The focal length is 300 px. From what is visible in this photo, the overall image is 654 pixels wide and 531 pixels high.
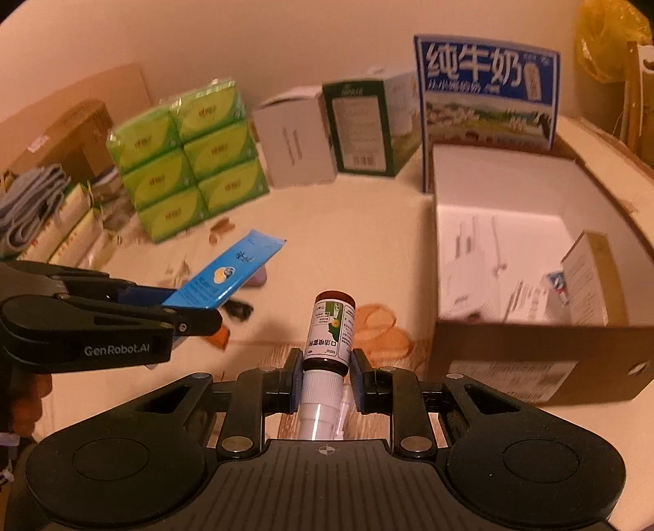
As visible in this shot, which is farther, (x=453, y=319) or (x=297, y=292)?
(x=297, y=292)

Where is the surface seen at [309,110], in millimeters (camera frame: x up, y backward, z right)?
(316, -495, -29)

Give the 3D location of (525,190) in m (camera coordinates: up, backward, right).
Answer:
(0.148, -0.395, 0.318)

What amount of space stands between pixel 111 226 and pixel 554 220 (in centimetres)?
96.3

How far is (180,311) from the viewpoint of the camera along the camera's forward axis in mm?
168

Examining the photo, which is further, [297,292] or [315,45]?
[315,45]

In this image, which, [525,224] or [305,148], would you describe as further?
[305,148]

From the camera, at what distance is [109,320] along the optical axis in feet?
0.369

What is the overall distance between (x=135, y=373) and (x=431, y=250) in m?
0.426

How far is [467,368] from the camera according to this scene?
0.637 feet

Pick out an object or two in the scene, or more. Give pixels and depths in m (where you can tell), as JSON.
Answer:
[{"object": "gold-edged carton", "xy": [588, 278]}, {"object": "brown spray bottle", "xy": [329, 331], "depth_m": 0.139}]

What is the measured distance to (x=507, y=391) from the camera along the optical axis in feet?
0.661

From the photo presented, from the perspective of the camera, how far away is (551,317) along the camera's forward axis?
25.1 cm

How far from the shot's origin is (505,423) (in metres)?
0.058

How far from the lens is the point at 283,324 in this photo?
0.348 m

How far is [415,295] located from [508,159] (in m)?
0.264

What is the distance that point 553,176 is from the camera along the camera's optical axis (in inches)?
14.13

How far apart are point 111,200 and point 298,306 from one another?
64.9 cm
